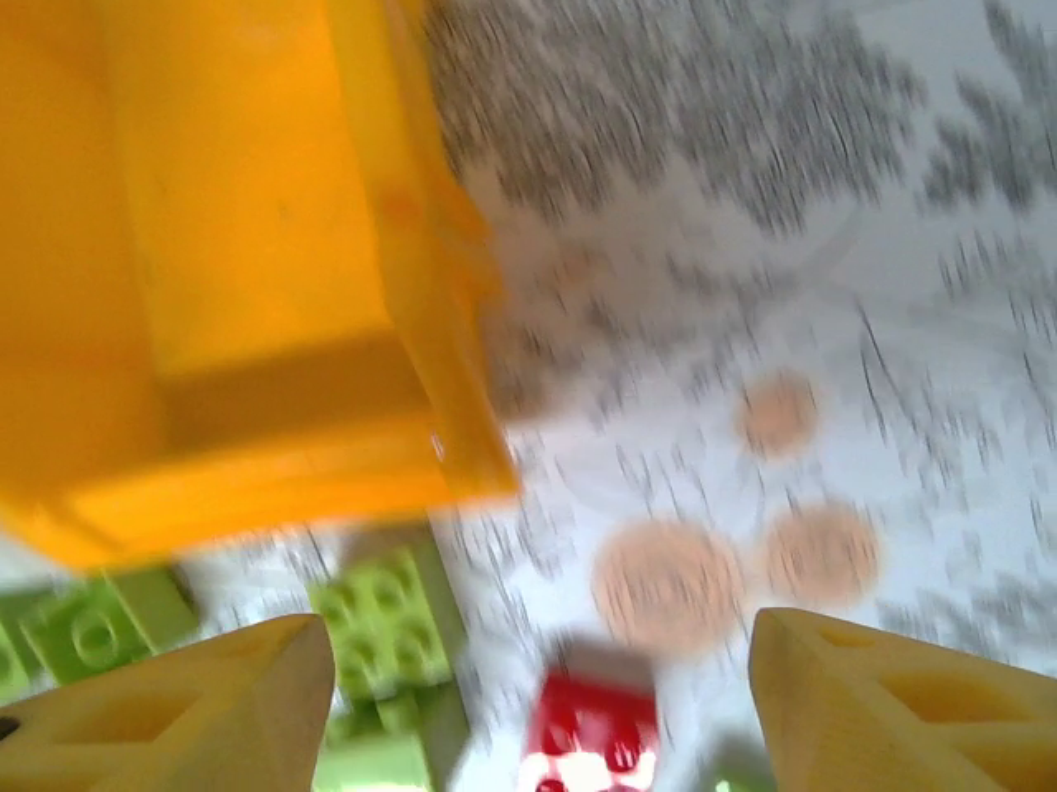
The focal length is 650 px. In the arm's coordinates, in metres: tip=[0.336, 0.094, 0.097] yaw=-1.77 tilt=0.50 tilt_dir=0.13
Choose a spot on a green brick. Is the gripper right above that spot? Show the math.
Green brick: pixel (383, 619)
Where the gripper would land: (590, 534)
Offset right in the picture ≈ -0.052 m
Offset up in the picture ≈ -0.020 m
Picture right, in the arm's axes = (cos(yaw), sin(yaw)) = (cos(-1.77), sin(-1.77)) = (-0.198, -0.980)
Picture up, in the arm's axes = (-sin(yaw), cos(yaw)) = (0.980, -0.198)
Move = offset right × picture right + offset up × picture up = -0.052 × (-0.198, -0.980) + (-0.020) × (0.980, -0.198) = (-0.009, 0.055) m
Goal = tip + move = (0.336, 0.094) + (-0.009, 0.055) = (0.327, 0.149) m
Distance to move = √((-0.009)² + 0.055²) = 0.056 m
Lined up (within 0.02 m)? 0.056 ≥ 0.02, so no
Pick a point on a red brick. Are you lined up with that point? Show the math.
Red brick: pixel (593, 726)
Where the gripper would land: (590, 534)
Offset right in the picture ≈ 0.002 m
Offset up in the picture ≈ -0.045 m
Picture right, in the arm's axes = (cos(yaw), sin(yaw)) = (cos(-1.77), sin(-1.77)) = (-0.198, -0.980)
Picture up, in the arm's axes = (-sin(yaw), cos(yaw)) = (0.980, -0.198)
Move = offset right × picture right + offset up × picture up = 0.002 × (-0.198, -0.980) + (-0.045) × (0.980, -0.198) = (-0.044, 0.007) m
Goal = tip + move = (0.336, 0.094) + (-0.044, 0.007) = (0.292, 0.101) m
Distance to move = √((-0.044)² + 0.007²) = 0.045 m
Lined up (within 0.02 m)? 0.045 ≥ 0.02, so no
